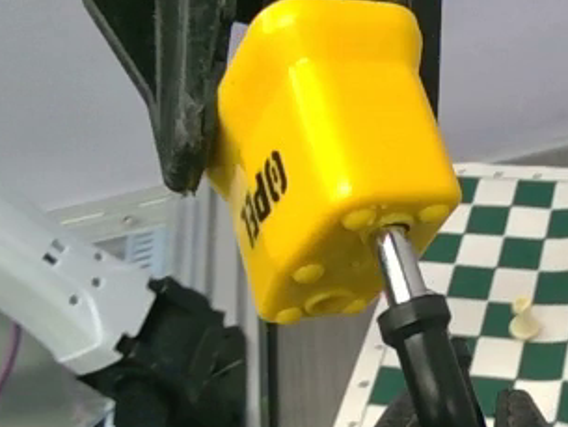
depth at the black-coated shackle at <432, 390>: 11.6 cm
camera range to the padlock at <332, 157>: 11.7 cm
point-to-point distance the black-coated shackle at <432, 390>–the padlock at <332, 157>: 3.7 cm
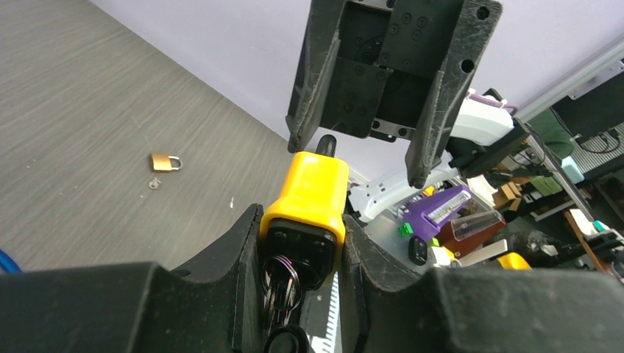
depth at the spot at <170, 123>: 66.0 cm
camera range to the spot at <328, 96>: 22.5 cm
point-to-point distance the spot at <597, 202>–the padlock at <309, 198>: 547.8 cm
